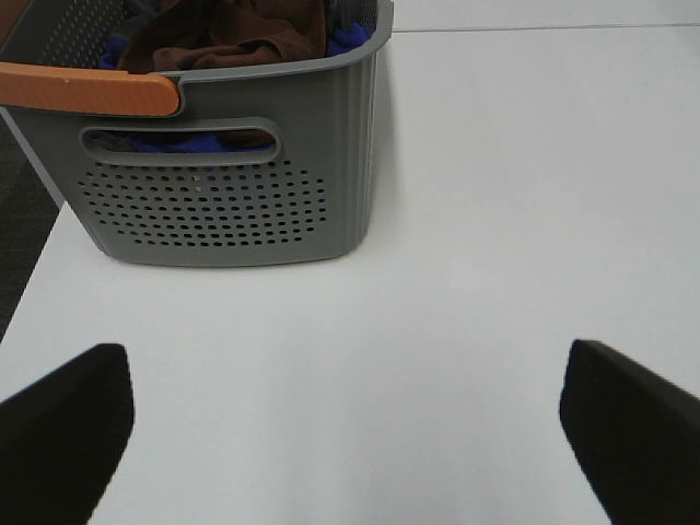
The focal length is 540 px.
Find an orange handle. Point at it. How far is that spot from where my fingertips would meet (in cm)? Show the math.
Where the fingertips would meet: at (347, 380), depth ~ 12.1 cm
Orange handle: at (86, 89), depth ~ 29.4 cm
Ahead = object depth - fingertip depth = 29.4 - 12.1 = 17.3 cm
Right of the fingertips ~ -14.1 cm
Down from the fingertips ~ -11.2 cm
Total distance = sqrt(ahead**2 + right**2 + down**2) = sqrt(17.3**2 + (-14.1)**2 + (-11.2)**2) = 25.0 cm
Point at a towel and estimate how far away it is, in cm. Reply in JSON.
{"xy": [224, 38], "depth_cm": 46.4}
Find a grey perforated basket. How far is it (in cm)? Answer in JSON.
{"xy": [235, 208], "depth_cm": 39.3}
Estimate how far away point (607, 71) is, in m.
0.63
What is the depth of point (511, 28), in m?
0.69
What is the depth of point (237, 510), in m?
0.33
